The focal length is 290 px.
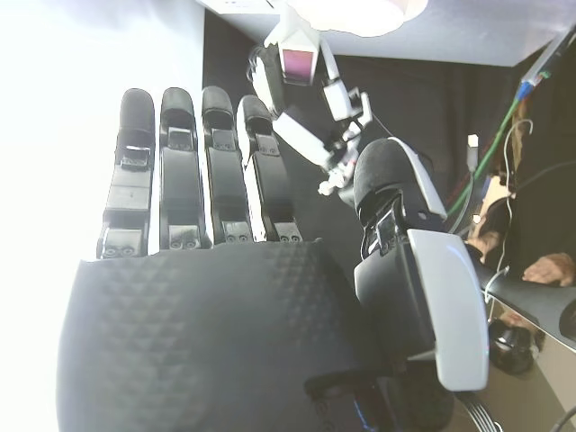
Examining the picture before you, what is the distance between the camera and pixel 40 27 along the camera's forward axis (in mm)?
383

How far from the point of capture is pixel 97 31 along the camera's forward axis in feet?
1.449

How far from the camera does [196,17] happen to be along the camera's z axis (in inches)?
22.76

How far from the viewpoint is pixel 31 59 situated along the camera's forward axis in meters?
0.379

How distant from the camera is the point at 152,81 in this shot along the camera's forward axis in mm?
524

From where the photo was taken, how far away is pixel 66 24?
1.335 ft

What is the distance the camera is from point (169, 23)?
535mm

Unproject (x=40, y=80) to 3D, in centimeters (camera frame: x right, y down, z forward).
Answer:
(-36.2, -22.0, 39.1)

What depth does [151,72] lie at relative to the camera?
520mm

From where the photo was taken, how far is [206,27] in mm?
598
